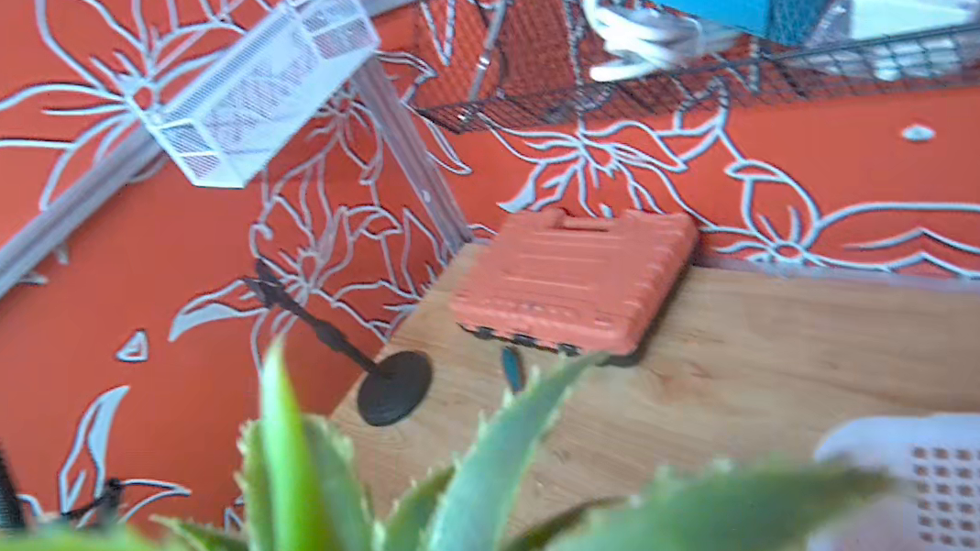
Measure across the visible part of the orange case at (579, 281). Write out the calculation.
Real size: about 26.5 cm
Opposite edges: (469, 274), (673, 287)
Size in pixels = sqrt((673 - 469)^2 + (287 - 274)^2) = 204 px
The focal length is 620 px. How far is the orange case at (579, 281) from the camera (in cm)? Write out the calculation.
Depth = focal length * real size / size in pixels = 620 * 26.5 / 204 = 80.5 cm
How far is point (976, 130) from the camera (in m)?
0.484
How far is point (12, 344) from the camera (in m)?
0.687
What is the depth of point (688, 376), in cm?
63.3
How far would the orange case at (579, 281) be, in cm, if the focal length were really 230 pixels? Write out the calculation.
Depth = focal length * real size / size in pixels = 230 * 26.5 / 204 = 29.9 cm
